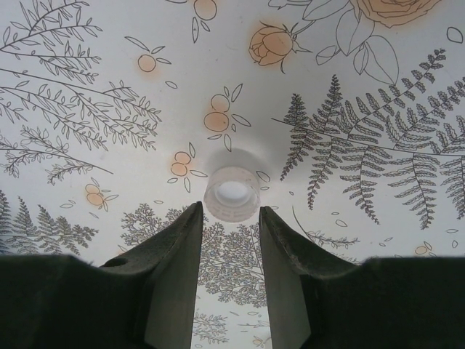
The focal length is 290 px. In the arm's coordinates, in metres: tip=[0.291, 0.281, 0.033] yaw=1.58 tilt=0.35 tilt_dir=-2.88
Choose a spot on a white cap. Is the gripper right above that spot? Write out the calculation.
White cap: at (231, 198)
Where the gripper would land: (233, 195)
Gap right in the image: about -0.001 m
Gap up in the image: about -0.002 m
Image right, in the arm's axes = (cos(yaw), sin(yaw)) = (cos(1.58), sin(1.58)) = (-0.009, 1.000)
Image up, in the arm's axes = (-sin(yaw), cos(yaw)) = (-1.000, -0.009)
Move = gap right * image right + gap up * image up = -0.001 * (-0.009, 1.000) + (-0.002) * (-1.000, -0.009) = (0.002, -0.001) m
Goal = tip + move = (0.291, 0.281) + (0.002, -0.001) = (0.293, 0.280) m
Length of the move = sqrt(0.002^2 + (-0.001)^2) = 0.002 m
Lined up (within 0.02 m)? 0.002 < 0.02, so yes
